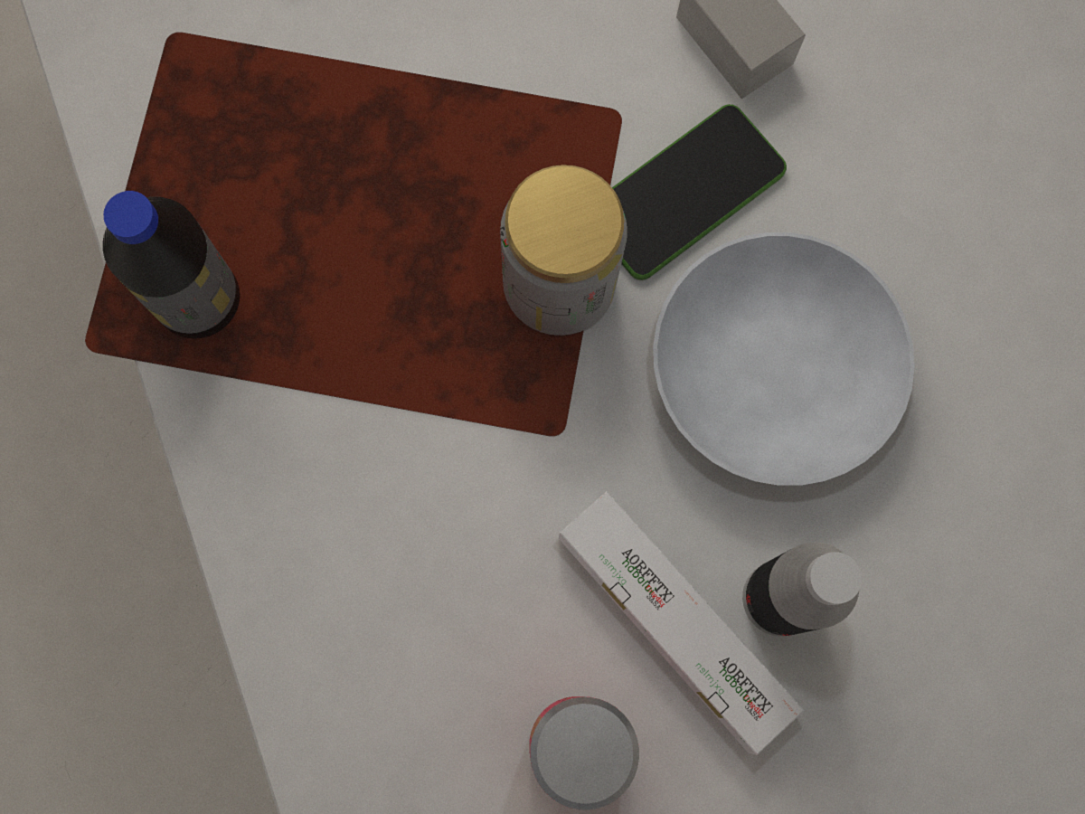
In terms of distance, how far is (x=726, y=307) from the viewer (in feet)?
3.14

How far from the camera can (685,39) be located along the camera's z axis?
3.324ft

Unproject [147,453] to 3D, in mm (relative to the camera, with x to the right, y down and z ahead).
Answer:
(-517, 61, 1697)

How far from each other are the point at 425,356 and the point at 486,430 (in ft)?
0.23

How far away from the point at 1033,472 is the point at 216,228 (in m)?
0.63

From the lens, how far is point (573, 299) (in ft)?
2.85

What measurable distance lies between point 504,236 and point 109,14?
40.0cm

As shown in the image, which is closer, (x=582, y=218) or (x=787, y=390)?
(x=582, y=218)

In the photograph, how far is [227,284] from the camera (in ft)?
3.02

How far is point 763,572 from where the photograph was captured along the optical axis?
854 millimetres

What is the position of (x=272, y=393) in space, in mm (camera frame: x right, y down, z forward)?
(-197, -10, 948)

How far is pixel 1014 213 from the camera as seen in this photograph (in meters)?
0.99

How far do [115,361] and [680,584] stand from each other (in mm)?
1083

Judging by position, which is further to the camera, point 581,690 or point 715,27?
point 715,27

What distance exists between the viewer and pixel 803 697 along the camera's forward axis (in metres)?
0.91

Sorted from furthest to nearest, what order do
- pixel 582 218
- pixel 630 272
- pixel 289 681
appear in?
pixel 630 272 > pixel 289 681 > pixel 582 218

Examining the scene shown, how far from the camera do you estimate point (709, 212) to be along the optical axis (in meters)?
0.97

